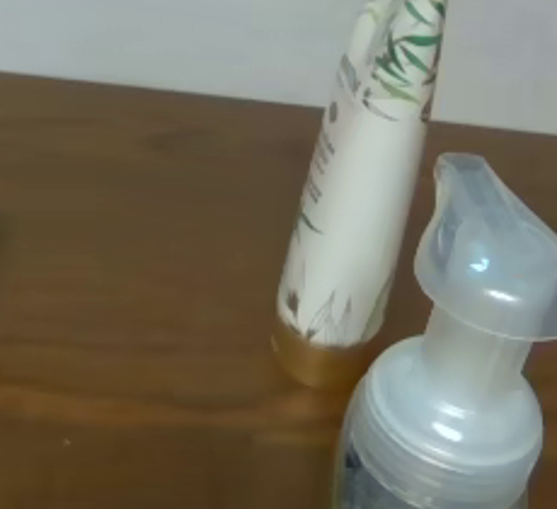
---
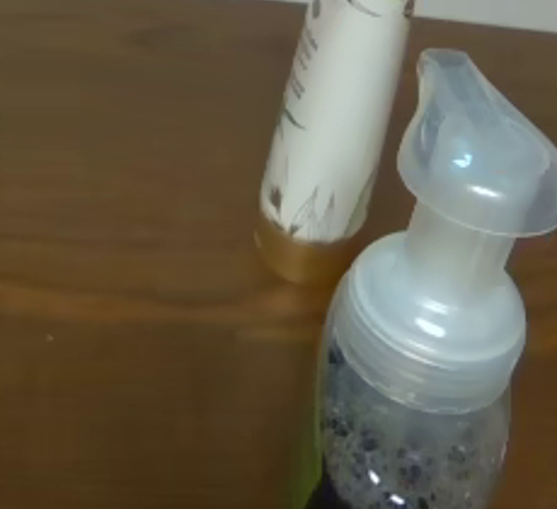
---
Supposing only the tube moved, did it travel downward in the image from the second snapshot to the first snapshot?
yes
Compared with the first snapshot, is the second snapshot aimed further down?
yes
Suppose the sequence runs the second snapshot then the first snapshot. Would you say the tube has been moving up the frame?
no
